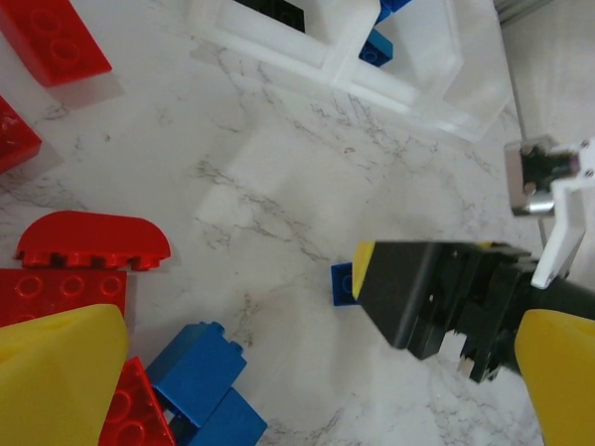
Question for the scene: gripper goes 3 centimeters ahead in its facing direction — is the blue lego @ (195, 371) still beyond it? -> yes
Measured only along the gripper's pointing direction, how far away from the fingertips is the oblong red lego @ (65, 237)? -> 7.1 centimeters
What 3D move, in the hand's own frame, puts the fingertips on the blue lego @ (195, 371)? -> 6.2 centimeters left, then 9.3 centimeters down, then 5.7 centimeters forward
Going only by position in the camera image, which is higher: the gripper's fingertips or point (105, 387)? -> the gripper's fingertips
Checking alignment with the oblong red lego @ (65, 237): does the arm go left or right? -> left
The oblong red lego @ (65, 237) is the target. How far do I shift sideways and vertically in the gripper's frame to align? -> 11.4 centimeters left, then 2.4 centimeters down
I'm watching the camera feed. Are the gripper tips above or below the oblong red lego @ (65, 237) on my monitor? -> below
